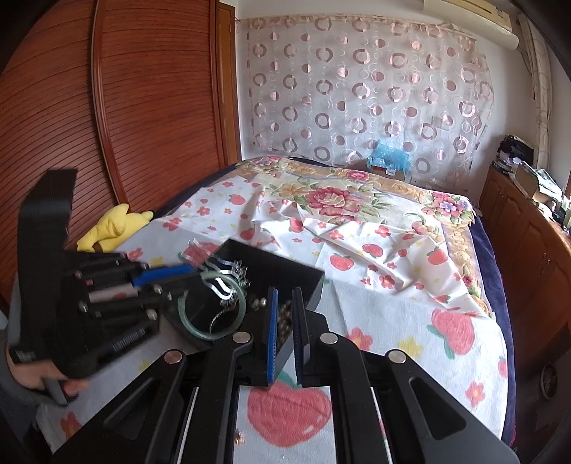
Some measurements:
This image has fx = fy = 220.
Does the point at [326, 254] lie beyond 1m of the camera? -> No
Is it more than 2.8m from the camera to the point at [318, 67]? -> No
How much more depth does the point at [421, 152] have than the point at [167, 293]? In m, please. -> 1.38m
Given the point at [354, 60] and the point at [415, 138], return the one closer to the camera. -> The point at [354, 60]
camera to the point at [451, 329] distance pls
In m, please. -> 0.21m
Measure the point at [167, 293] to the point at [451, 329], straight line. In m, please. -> 0.32m
